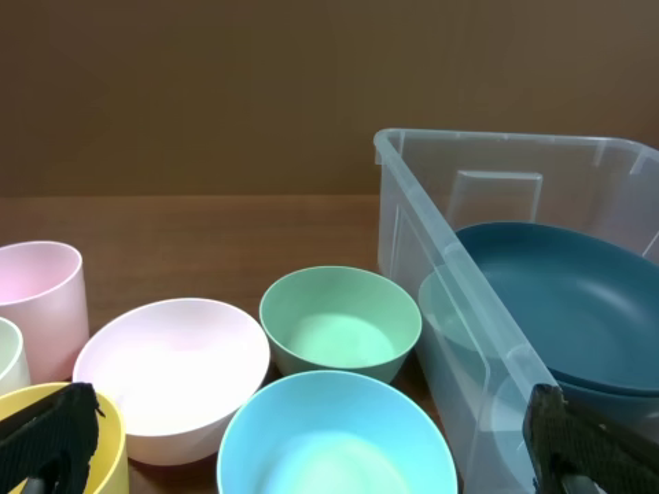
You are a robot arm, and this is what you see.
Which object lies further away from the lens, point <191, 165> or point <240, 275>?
point <191, 165>

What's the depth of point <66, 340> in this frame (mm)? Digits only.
294

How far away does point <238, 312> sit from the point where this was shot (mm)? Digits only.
316

